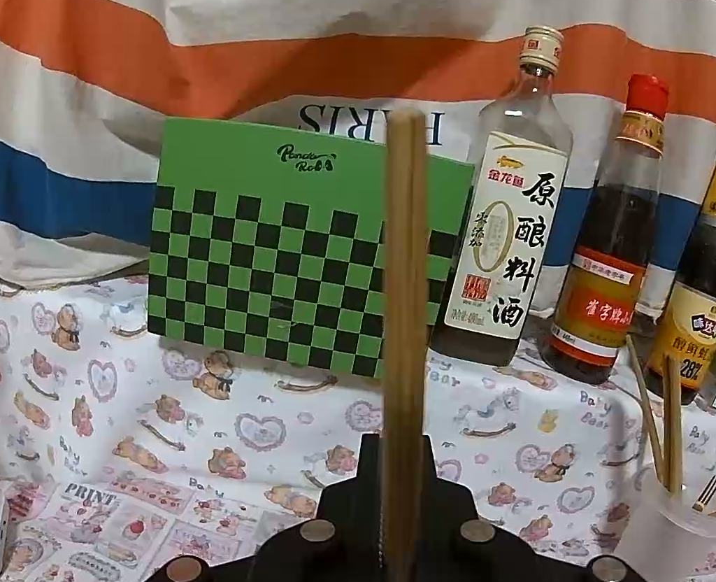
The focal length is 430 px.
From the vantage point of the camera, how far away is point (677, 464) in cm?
22.2

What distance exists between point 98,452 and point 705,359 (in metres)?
0.524

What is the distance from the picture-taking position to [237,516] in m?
0.292

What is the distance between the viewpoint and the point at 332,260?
0.234 meters

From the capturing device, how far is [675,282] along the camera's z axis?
307 mm

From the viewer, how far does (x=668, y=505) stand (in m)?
0.226

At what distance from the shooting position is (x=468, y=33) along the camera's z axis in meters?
0.317

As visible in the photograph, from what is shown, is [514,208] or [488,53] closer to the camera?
[514,208]

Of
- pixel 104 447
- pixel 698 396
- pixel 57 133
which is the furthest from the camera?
pixel 698 396

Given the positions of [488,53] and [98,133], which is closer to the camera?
[98,133]

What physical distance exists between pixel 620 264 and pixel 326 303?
8.69 inches

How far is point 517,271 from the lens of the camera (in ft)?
0.938

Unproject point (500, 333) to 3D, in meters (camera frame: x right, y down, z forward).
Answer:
(0.103, 0.030, 0.298)

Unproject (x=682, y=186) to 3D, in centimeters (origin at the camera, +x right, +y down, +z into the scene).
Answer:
(27.6, -10.0, 28.7)

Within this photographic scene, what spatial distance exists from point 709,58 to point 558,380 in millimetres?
325

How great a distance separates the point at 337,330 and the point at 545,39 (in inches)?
9.95

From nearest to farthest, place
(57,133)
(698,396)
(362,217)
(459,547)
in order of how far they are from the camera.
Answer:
(459,547) < (362,217) < (57,133) < (698,396)

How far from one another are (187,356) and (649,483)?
36.3 cm

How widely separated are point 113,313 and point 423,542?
27.9 cm

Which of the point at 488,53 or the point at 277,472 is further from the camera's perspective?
the point at 488,53

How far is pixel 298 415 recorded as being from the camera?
28.4 centimetres

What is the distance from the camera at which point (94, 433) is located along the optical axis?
286 mm

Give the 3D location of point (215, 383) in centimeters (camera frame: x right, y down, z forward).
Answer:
(-10.0, 6.2, 28.1)
